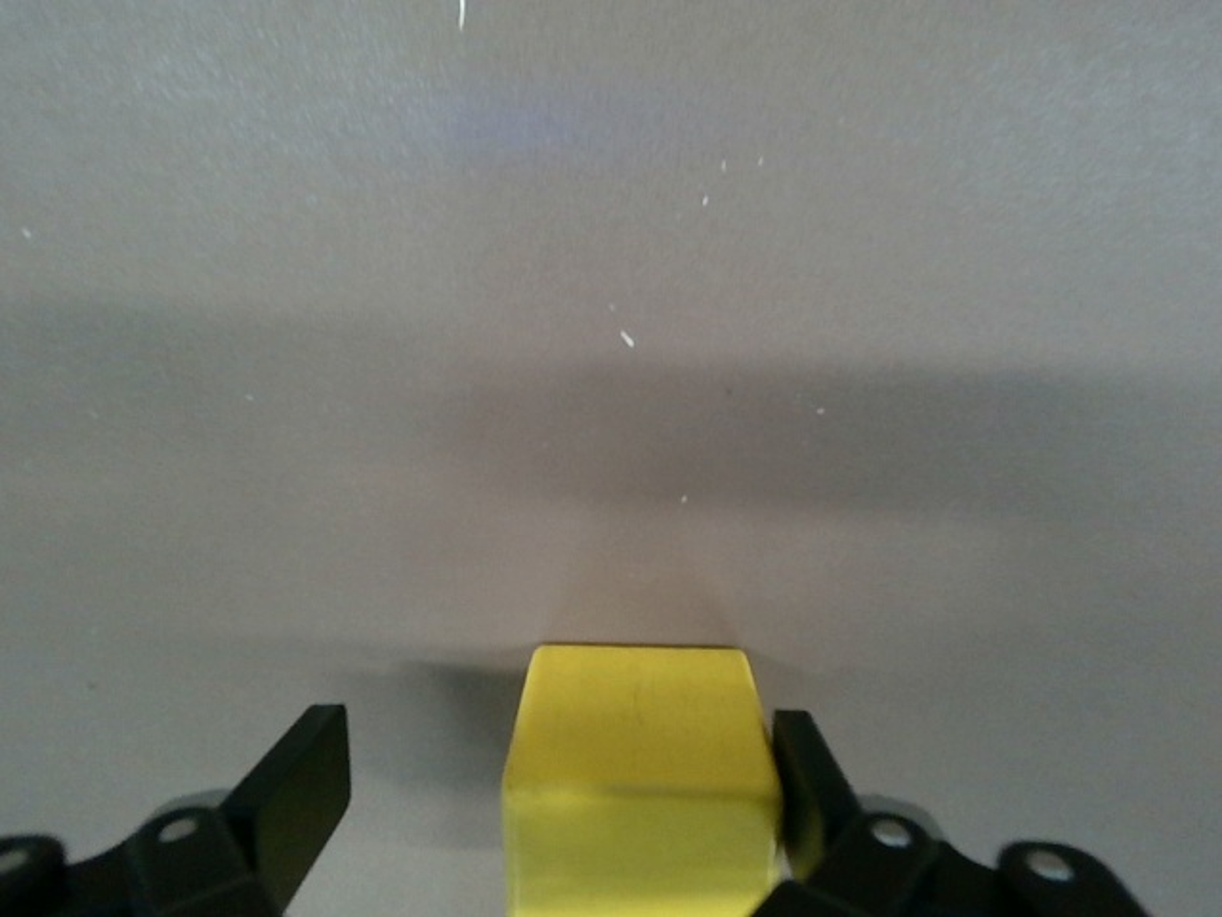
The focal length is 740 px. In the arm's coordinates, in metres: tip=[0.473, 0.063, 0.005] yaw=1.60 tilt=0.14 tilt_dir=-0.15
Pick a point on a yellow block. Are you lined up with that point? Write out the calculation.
Yellow block: at (640, 774)
Where the gripper would land: (567, 730)
Gap right in the picture ≈ 0.016 m
Gap up in the picture ≈ 0.015 m (measured in the arm's xy plane; from this camera angle, the point appears below the landing spot)
Picture right, in the arm's axes = (cos(yaw), sin(yaw)) = (cos(1.60), sin(1.60)) = (-0.029, 1.000)
Picture up, in the arm's axes = (-sin(yaw), cos(yaw)) = (-1.000, -0.029)
Move = gap right · picture right + gap up · picture up = 0.016 · (-0.029, 1.000) + 0.015 · (-1.000, -0.029) = (-0.015, 0.016) m
Goal = tip + move = (0.473, 0.063) + (-0.015, 0.016) = (0.458, 0.079) m
Distance to move = √((-0.015)² + 0.016²) = 0.022 m
Lined up (within 0.02 m)? 0.022 ≥ 0.02, so no
